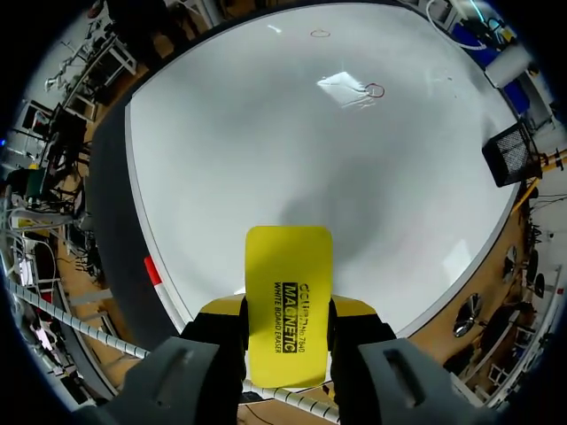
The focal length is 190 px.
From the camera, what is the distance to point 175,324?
0.17 m

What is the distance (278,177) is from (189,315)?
7.42 inches

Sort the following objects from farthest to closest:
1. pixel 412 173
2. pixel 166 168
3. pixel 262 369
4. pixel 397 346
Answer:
pixel 166 168, pixel 412 173, pixel 262 369, pixel 397 346

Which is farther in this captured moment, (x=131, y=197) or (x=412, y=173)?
(x=131, y=197)

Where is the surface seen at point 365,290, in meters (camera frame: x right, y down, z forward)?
(0.076, 0.073, 0.163)

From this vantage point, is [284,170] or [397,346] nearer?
[397,346]

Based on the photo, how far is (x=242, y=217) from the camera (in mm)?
179

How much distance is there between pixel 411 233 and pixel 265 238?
0.506ft

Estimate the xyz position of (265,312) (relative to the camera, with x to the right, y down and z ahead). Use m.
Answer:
(-0.012, 0.050, 0.089)

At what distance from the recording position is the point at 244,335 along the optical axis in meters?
0.08

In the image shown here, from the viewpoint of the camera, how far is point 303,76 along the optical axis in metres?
0.19

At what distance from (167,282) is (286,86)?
27.9 cm

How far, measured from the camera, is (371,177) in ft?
0.56

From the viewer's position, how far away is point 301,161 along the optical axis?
179mm

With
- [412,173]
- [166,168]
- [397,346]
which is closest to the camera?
[397,346]

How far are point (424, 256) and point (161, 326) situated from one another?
33.6 cm

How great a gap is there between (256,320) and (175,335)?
183 millimetres

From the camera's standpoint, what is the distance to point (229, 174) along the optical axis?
0.18m

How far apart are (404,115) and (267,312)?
249mm

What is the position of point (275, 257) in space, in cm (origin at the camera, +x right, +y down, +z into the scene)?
(-0.6, 2.1, 9.5)

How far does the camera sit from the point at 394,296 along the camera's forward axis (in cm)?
15.9

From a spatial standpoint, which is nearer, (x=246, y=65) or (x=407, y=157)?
(x=407, y=157)

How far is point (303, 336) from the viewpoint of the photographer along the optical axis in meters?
0.09
